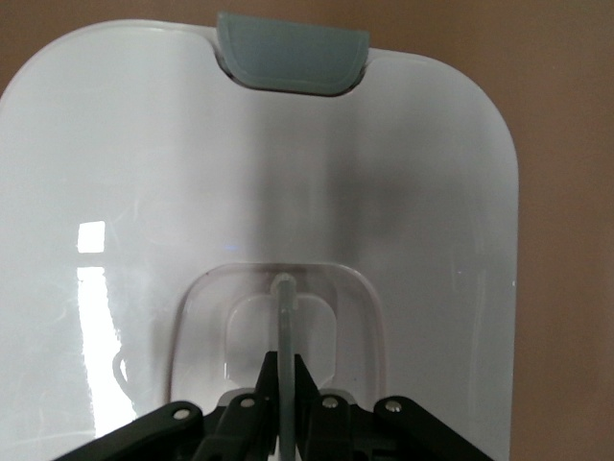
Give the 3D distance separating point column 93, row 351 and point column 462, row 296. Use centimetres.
17.4 centimetres

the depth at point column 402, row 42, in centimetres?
32.4 centimetres

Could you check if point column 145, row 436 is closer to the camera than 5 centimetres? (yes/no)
no

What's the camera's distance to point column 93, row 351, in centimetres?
15.8 centimetres

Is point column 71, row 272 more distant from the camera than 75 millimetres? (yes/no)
yes

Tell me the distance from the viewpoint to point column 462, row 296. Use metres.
0.188 metres

